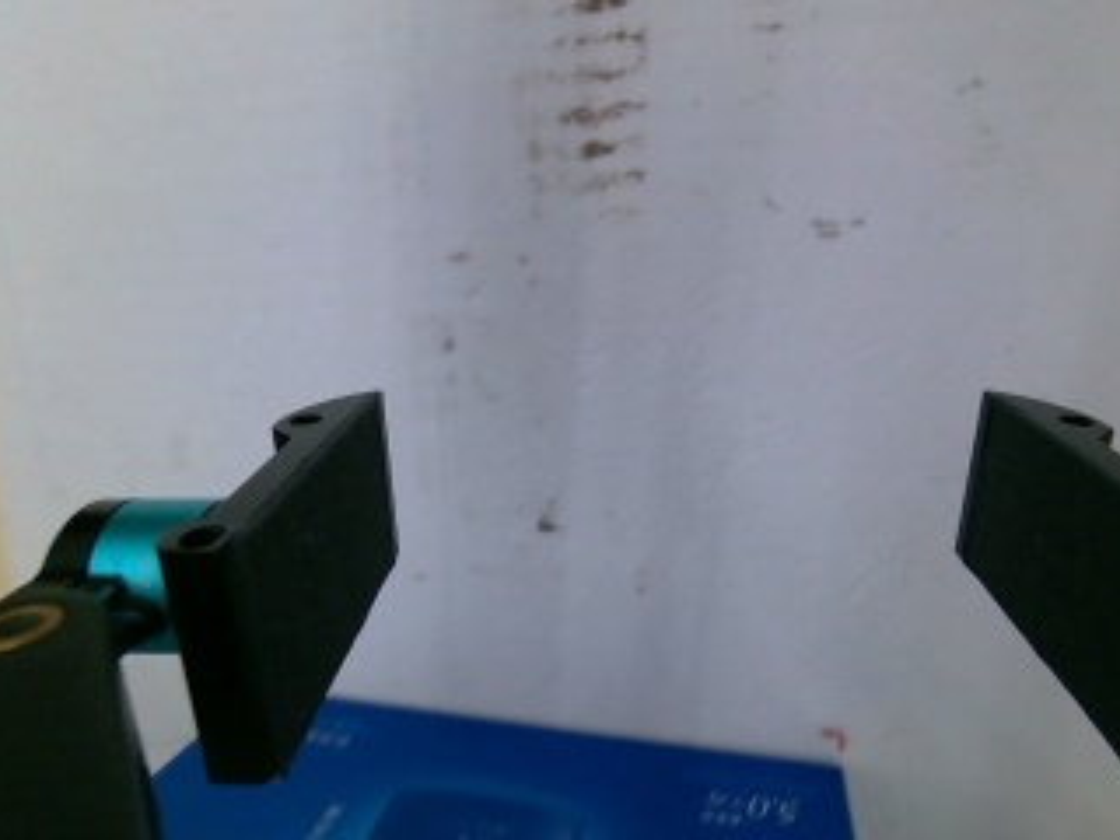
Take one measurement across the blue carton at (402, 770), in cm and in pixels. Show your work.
Actual span ≈ 24.9 cm
Opposite edges: (162, 770), (838, 770)
Apparent span = 838 − 162 = 676 px
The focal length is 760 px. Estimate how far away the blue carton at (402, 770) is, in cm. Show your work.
Distance = focal length × actual span / apparent span = 760 × 24.9 / 676 = 28.0 cm
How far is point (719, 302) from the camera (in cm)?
25.9
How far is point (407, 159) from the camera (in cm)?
26.4
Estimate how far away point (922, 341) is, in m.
0.25
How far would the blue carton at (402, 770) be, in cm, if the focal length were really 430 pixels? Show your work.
Distance = focal length × actual span / apparent span = 430 × 24.9 / 676 = 15.8 cm
